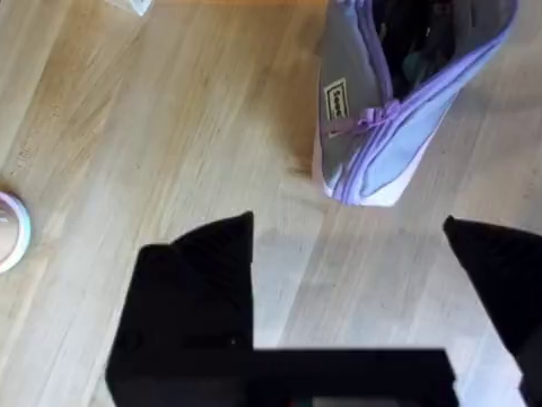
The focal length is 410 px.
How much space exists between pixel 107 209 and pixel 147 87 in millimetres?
123

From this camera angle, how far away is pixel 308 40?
0.38 m

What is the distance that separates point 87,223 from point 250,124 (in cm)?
17.9

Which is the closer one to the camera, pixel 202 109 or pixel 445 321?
pixel 445 321

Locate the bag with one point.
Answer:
(393, 124)

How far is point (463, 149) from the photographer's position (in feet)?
1.11

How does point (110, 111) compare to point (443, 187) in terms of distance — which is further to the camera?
point (110, 111)

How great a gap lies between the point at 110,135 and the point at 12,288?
0.17 m

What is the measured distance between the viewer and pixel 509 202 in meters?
0.33

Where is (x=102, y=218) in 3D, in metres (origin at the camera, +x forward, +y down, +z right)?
(0.381, 0.014, -0.159)

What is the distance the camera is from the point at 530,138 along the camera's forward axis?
333 millimetres

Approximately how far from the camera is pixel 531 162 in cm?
33.0

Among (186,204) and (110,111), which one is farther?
(110,111)

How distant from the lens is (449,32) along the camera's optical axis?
1.078ft

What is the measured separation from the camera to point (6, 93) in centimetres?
41.8

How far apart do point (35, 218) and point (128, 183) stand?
101 mm

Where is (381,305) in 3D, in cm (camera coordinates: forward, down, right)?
(33.2, 8.2, 8.8)

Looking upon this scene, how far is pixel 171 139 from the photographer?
1.252 ft
